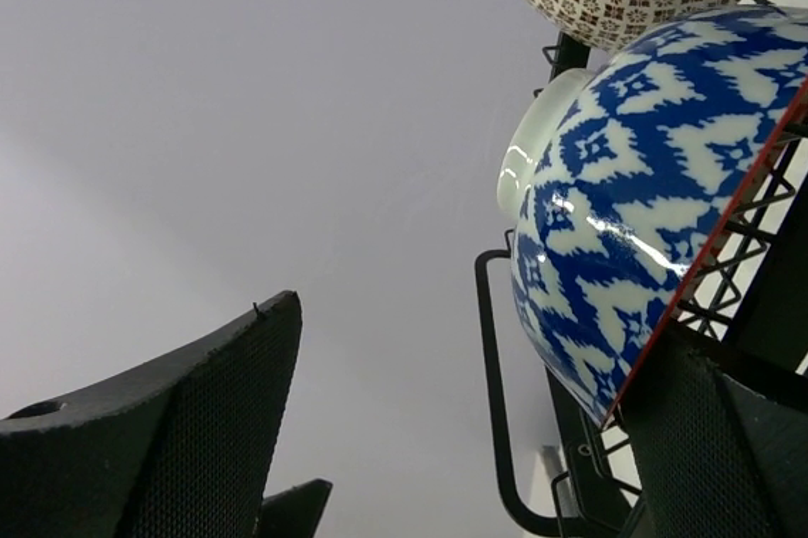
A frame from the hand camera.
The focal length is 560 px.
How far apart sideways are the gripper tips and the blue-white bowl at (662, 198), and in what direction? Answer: Looks like 37 millimeters right.
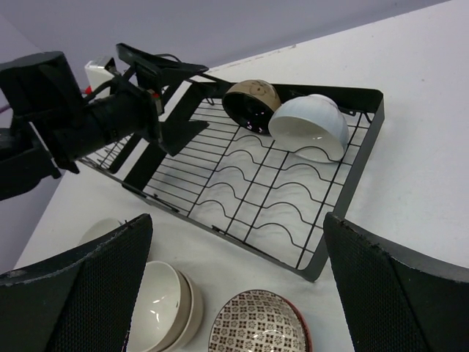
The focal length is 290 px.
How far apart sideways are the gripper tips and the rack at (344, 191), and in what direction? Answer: Looks like 133 millimeters right.
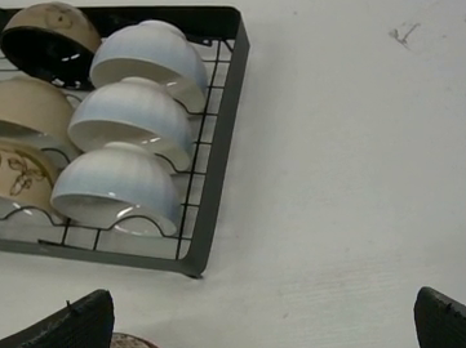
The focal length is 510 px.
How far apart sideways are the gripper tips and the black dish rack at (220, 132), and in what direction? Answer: Looks like 47 millimeters left.
